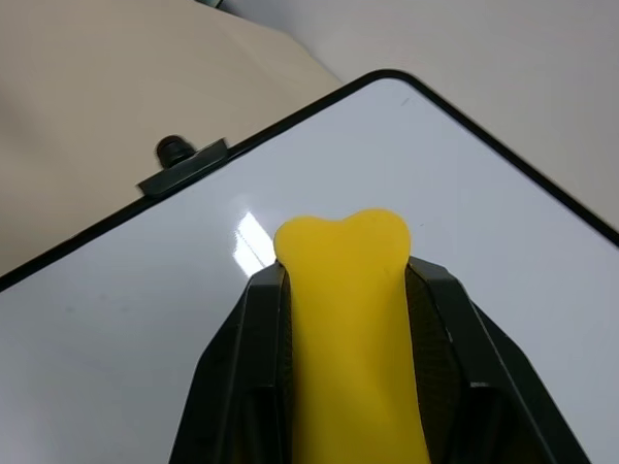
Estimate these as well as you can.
What depth does the camera see point (315, 213) at? ~12.6 cm.
Please identify which of point (524, 198) and point (218, 364) is nearest the camera. Point (218, 364).
What's the distance from my viewpoint to point (350, 341)? ~8.9 cm.
In the actual world, point (524, 198) is how far from point (350, 341)? ~7.4 cm.
How far is point (181, 173) from me, looking through this camera? ~13.1 cm.
